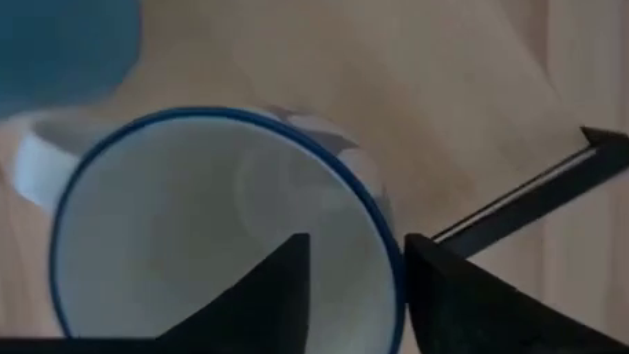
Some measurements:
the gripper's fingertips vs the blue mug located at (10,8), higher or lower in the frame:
lower
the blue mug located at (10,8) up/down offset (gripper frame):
0.058 m up
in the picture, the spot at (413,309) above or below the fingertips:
below
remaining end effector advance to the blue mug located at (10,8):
0.036 m
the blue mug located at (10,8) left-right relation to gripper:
left
